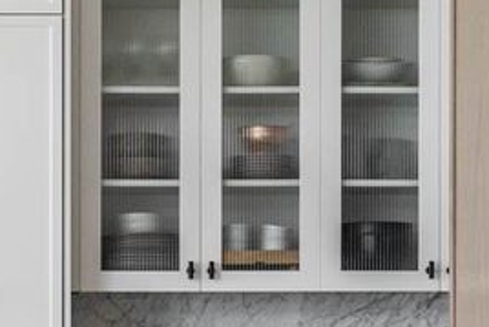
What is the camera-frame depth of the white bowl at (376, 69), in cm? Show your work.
Edge pixels: (343, 70), (408, 70)
Actual size across the view: about 20.3 cm
Size in pixels = 408 - 343 = 65 px
Focal length: about 1570 px
Depth = focal length * actual size / size in pixels = 1570 * 20.3 / 65 = 490.3 cm
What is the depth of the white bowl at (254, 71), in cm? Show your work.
Edge pixels: (224, 73), (292, 73)
Actual size across the view: about 21.1 cm
Size in pixels = 292 - 224 = 68 px
Depth = focal length * actual size / size in pixels = 1570 * 21.1 / 68 = 487.2 cm
